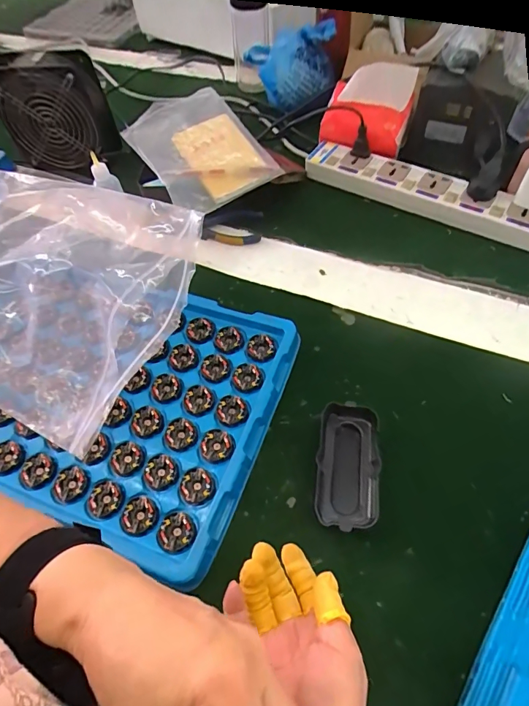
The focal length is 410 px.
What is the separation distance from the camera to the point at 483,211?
0.519m

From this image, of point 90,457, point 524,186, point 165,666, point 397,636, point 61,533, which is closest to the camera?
point 165,666

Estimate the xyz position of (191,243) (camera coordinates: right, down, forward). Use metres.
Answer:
(-0.079, -0.119, 0.449)

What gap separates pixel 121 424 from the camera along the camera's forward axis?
1.368ft

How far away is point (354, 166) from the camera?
595 millimetres

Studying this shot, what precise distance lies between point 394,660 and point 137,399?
0.319 metres

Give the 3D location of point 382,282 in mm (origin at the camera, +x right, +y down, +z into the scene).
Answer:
(144, -86, 505)

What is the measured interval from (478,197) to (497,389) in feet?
0.853

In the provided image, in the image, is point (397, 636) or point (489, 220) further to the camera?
point (489, 220)

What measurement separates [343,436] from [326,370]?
78mm

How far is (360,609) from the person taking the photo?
33.2 centimetres

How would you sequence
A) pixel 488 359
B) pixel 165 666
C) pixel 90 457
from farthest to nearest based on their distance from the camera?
pixel 488 359 → pixel 90 457 → pixel 165 666

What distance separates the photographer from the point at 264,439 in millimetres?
408

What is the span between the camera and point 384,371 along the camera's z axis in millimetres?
437

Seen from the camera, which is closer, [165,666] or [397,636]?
[165,666]

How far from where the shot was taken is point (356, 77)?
0.596m

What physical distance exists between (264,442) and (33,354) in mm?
281

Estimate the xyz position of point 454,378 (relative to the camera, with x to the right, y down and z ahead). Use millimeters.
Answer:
(196, 26, 426)

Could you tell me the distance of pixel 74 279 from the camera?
0.505m

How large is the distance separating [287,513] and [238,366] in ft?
0.508

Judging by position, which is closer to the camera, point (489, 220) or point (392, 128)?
point (489, 220)

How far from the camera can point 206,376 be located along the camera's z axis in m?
0.437

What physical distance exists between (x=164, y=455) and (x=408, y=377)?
259 millimetres
